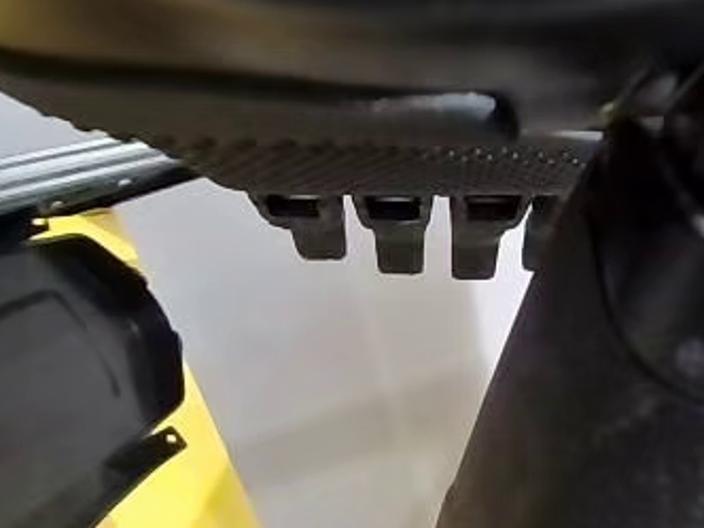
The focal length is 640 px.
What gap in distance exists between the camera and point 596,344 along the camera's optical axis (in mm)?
64

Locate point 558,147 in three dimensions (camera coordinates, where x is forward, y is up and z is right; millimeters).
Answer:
(72, 13, 24)

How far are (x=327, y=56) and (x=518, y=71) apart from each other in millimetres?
17

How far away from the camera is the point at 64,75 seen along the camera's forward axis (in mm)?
67

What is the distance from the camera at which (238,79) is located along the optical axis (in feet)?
0.216

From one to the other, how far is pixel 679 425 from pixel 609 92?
0.111 ft

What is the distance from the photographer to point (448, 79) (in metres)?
0.061

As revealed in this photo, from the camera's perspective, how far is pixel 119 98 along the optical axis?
6.9 cm

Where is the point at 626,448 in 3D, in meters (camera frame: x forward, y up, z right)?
(0.063, -0.020, 0.029)

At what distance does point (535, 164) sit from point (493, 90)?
0.019 metres

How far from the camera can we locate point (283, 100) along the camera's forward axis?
6.7 centimetres

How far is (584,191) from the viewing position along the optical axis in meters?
0.066

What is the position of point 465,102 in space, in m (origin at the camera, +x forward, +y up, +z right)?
(0.065, 0.016, 0.011)

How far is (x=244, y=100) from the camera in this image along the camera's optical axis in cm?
6.8

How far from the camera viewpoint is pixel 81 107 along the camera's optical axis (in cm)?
7.1
